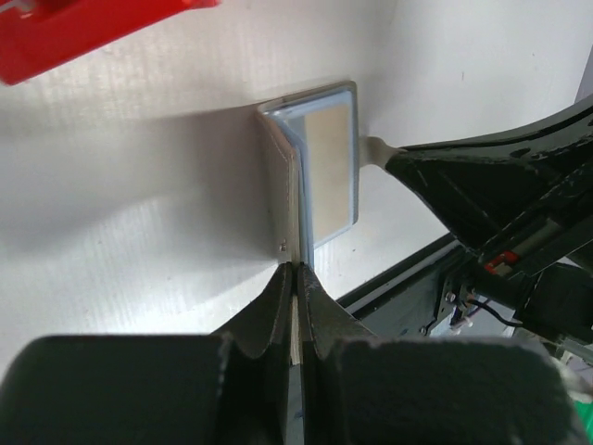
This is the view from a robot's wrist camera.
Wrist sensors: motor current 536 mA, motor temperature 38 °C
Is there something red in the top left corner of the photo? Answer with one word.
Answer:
Yes
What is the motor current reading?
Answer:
536 mA
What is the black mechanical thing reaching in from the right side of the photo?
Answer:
Another robot gripper
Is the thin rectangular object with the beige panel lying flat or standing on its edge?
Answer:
It is standing on its edge.
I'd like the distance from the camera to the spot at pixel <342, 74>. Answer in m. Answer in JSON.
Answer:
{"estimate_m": 0.222}
